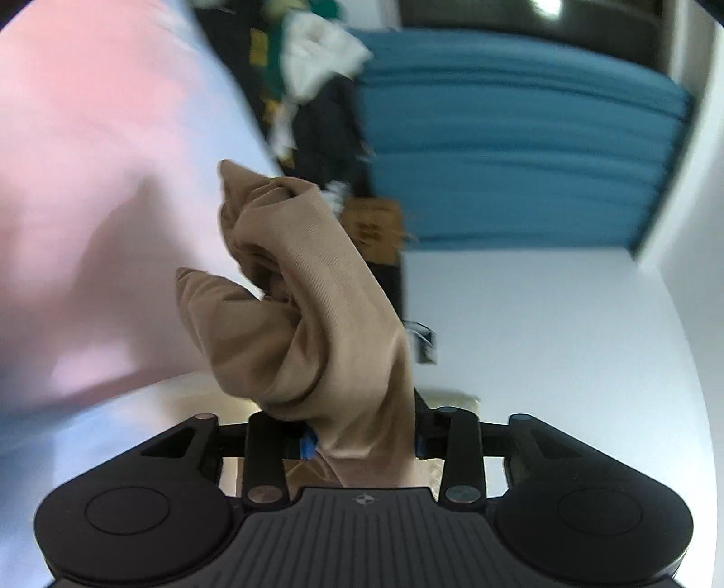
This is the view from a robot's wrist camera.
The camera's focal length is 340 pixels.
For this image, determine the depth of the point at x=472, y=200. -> About 1.7 m from the camera.
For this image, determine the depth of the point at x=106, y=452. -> About 0.2 m from the camera.
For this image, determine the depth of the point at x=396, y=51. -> About 1.0 m from the camera.
